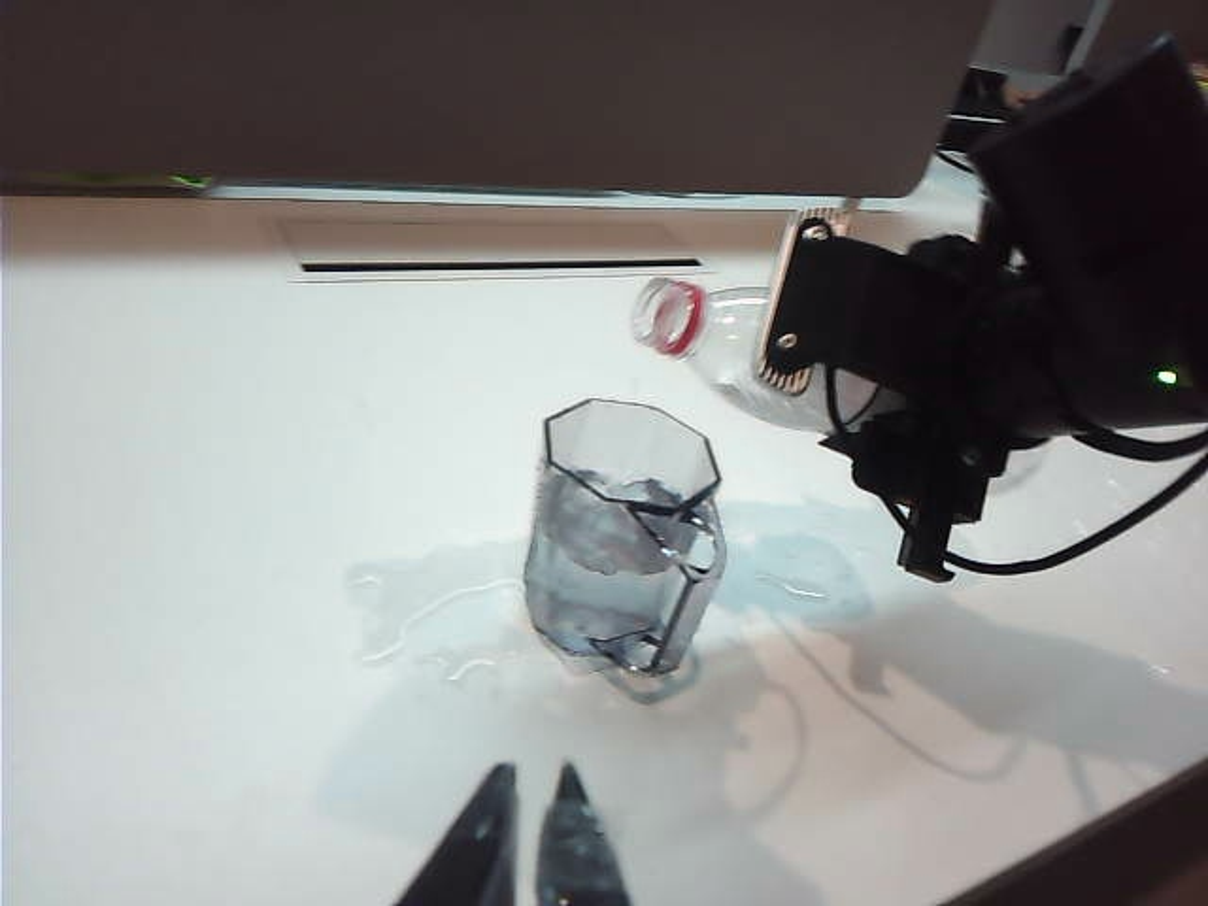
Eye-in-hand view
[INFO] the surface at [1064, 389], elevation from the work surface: 19.5 cm.
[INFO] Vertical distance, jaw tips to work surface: 23.0 cm.
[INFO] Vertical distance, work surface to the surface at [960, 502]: 12.8 cm.
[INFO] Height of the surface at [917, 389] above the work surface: 16.7 cm.
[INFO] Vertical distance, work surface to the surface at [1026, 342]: 20.2 cm.
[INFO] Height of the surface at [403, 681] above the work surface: 0.0 cm.
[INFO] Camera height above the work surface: 31.6 cm.
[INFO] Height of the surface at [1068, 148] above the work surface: 27.0 cm.
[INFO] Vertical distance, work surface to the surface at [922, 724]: 0.0 cm.
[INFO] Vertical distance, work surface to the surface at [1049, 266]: 23.5 cm.
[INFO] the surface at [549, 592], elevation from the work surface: 3.3 cm.
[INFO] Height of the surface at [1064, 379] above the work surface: 19.8 cm.
